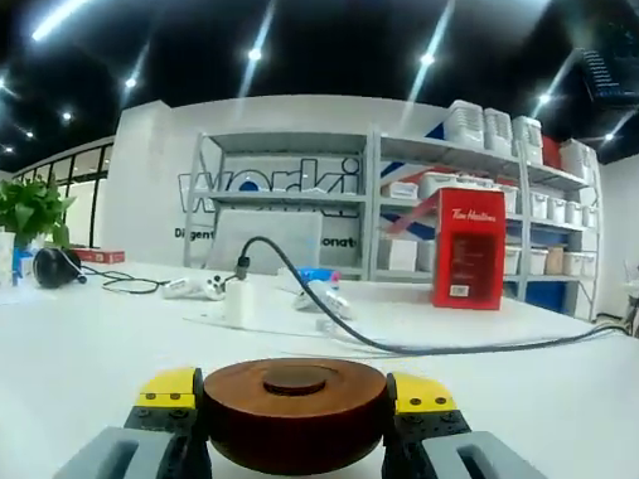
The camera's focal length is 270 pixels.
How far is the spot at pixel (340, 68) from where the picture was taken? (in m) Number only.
2.36

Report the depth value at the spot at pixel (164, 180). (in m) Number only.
2.67

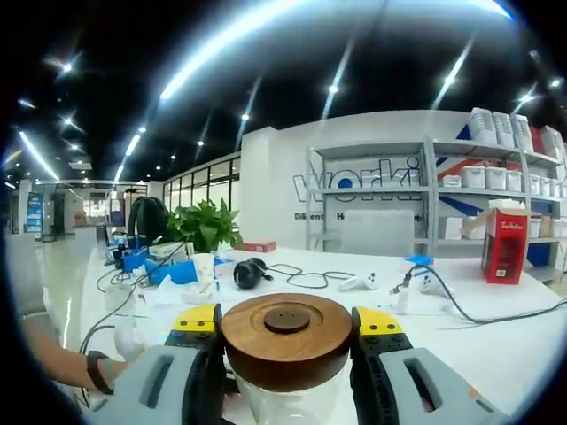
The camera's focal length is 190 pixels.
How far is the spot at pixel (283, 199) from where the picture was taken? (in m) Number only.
3.14

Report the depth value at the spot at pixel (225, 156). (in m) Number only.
4.44

